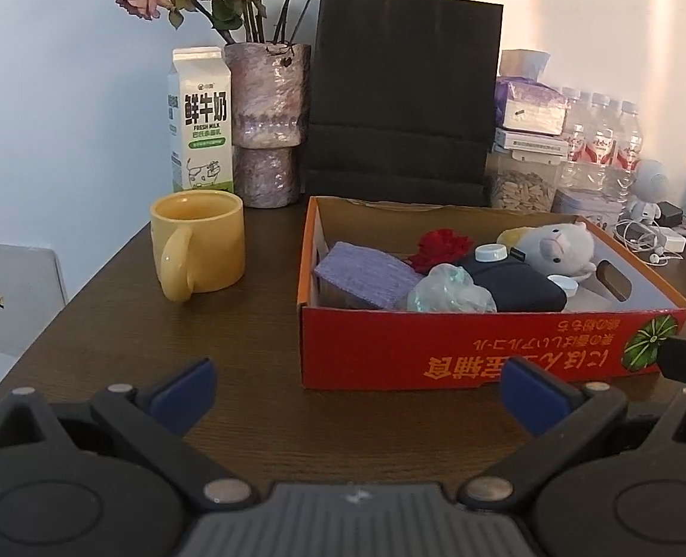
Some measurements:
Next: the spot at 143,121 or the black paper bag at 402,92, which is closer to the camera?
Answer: The black paper bag at 402,92
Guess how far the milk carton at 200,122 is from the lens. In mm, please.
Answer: Approximately 536mm
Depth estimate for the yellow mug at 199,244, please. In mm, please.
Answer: Approximately 399mm
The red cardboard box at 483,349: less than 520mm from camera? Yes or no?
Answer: Yes
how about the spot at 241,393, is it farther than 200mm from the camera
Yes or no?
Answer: Yes
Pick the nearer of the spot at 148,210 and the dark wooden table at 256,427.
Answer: The dark wooden table at 256,427
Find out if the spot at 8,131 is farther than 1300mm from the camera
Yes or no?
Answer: No
